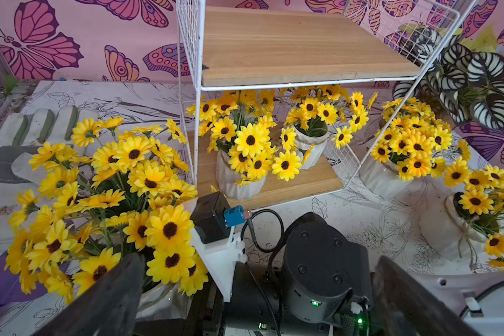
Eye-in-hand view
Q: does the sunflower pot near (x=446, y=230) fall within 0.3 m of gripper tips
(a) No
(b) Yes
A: a
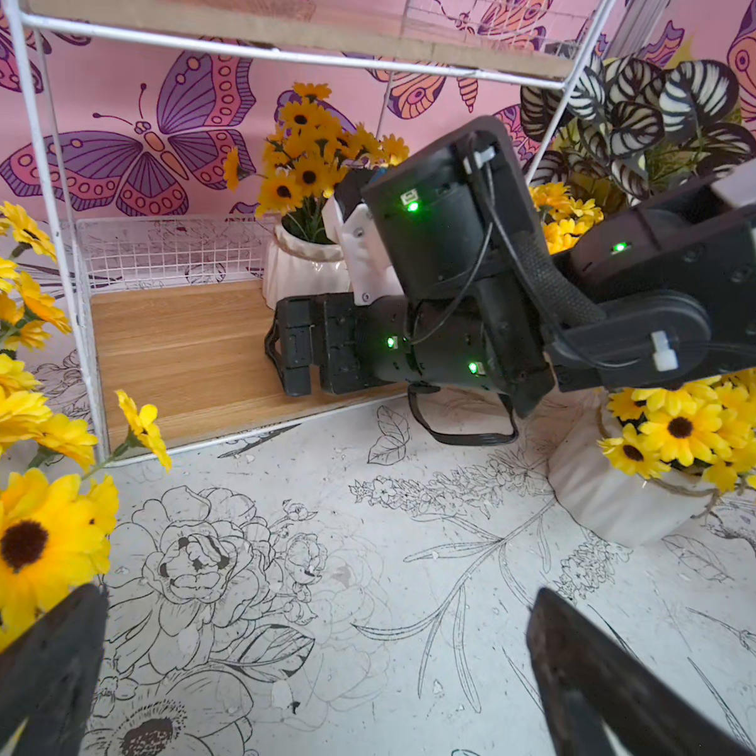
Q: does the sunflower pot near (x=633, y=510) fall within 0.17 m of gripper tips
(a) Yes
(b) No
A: b
